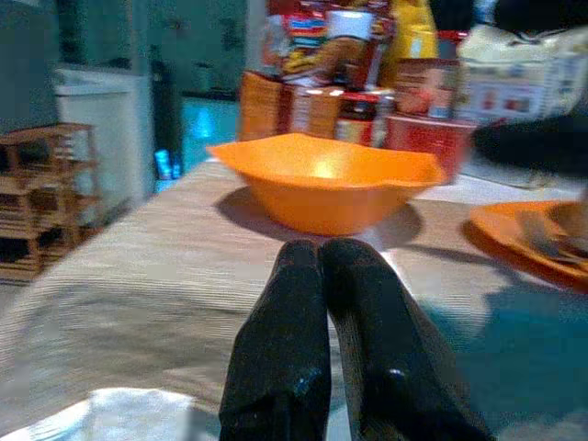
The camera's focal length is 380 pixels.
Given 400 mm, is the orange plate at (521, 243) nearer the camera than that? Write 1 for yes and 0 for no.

1

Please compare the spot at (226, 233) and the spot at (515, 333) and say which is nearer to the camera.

the spot at (515, 333)

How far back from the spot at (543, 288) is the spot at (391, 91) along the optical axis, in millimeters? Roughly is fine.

around 321 mm

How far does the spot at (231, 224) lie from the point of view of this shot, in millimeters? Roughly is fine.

around 327 mm

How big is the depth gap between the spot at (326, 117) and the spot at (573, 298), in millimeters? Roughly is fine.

around 350 mm

